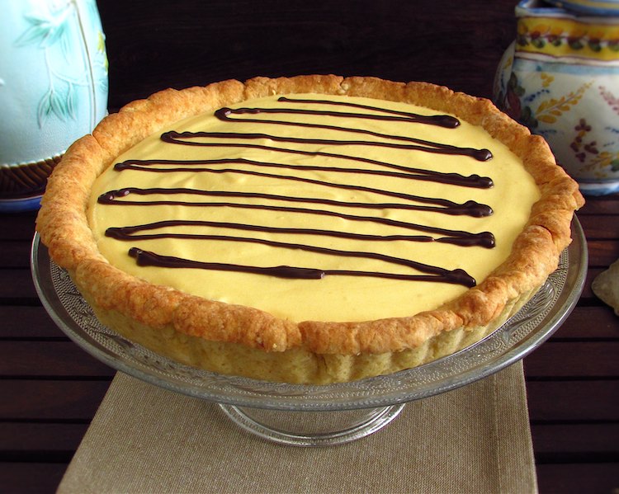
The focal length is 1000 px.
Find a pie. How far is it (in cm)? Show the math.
Pixel: (309, 223)
Opposite edges: (37, 228), (569, 219)
Span in the image = sqrt((569 - 37)^2 + (228 - 219)^2) = 532 px
True span ≈ 28.2 cm
Distance = focal length * true span / span in the image = 1000 * 28.2 / 532 = 53.0 cm
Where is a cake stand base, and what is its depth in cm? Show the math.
Pixel: (312, 423)
Opposite edges: (236, 423), (401, 410)
Span in the image = sqrt((401 - 236)^2 + (423 - 410)^2) = 166 px
True span ≈ 9.0 cm
Distance = focal length * true span / span in the image = 1000 * 9.0 / 166 = 54.2 cm
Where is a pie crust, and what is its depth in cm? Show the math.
Pixel: (256, 326)
Opposite edges: (41, 240), (557, 252)
Span in the image = sqrt((557 - 41)^2 + (252 - 240)^2) = 516 px
True span ≈ 25.3 cm
Distance = focal length * true span / span in the image = 1000 * 25.3 / 516 = 49.0 cm
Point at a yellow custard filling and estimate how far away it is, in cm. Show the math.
Pixel: (313, 209)
Opposite edges: (88, 209), (531, 206)
Span in the image = sqrt((531 - 88)^2 + (209 - 206)^2) = 443 px
True span ≈ 24.0 cm
Distance = focal length * true span / span in the image = 1000 * 24.0 / 443 = 54.2 cm
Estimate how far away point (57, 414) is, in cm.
55.2
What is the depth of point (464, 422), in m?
0.54
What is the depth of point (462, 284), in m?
0.49
